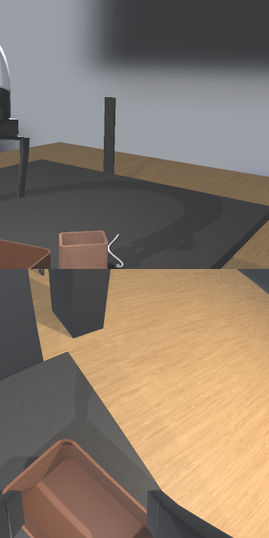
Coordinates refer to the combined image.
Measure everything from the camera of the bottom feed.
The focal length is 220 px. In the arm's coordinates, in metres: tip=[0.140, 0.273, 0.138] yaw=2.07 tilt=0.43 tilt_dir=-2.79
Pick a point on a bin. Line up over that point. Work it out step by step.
Bin: pixel (83, 517)
Spot straight below the gripper: (83, 514)
Offset right in the picture: about -0.001 m
Offset up in the picture: about -0.005 m
Picture right, in the arm's axes = (cos(yaw), sin(yaw)) = (cos(2.07), sin(2.07)) = (-0.479, 0.878)
Picture up, in the arm's axes = (-sin(yaw), cos(yaw)) = (-0.878, -0.479)
Move = offset right * picture right + offset up * picture up = -0.001 * (-0.479, 0.878) + (-0.005) * (-0.878, -0.479) = (0.005, 0.002) m
New position = tip + move = (0.140, 0.273) + (0.005, 0.002) = (0.145, 0.275) m
Distance to move = sqrt(0.005^2 + 0.002^2) = 0.005 m
Lined up before the move (within 0.02 m)? 0.005 < 0.02, so yes
